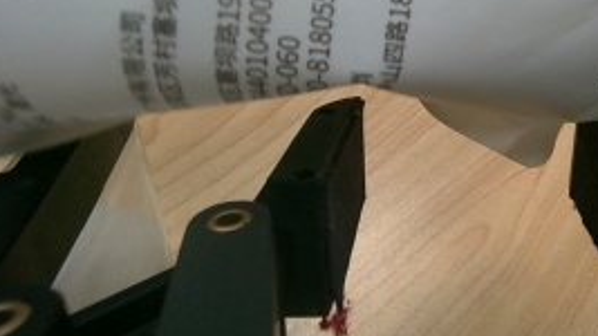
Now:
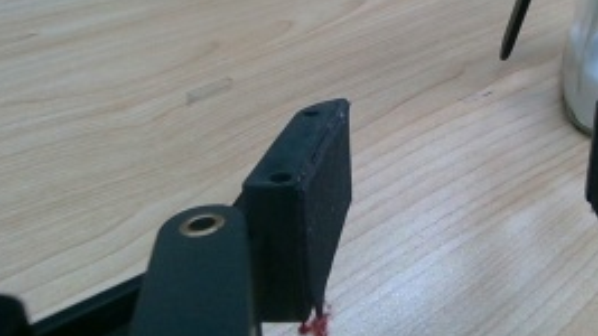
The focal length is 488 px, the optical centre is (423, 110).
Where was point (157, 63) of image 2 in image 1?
out of view
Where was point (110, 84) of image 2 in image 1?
out of view
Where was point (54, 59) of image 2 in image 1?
out of view
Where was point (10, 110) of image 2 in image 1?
out of view
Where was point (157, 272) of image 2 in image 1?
on the gripper
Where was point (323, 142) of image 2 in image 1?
on the gripper
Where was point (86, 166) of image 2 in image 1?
out of view
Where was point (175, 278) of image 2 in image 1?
on the gripper
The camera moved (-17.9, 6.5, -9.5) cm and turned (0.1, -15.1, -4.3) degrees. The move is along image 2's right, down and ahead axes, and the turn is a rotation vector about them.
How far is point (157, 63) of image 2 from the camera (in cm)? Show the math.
In image 1: out of view, so can't triangulate
Depth by eye ≈ 23.9 cm
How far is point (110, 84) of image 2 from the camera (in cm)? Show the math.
In image 1: out of view, so can't triangulate
Depth by eye ≈ 22.5 cm
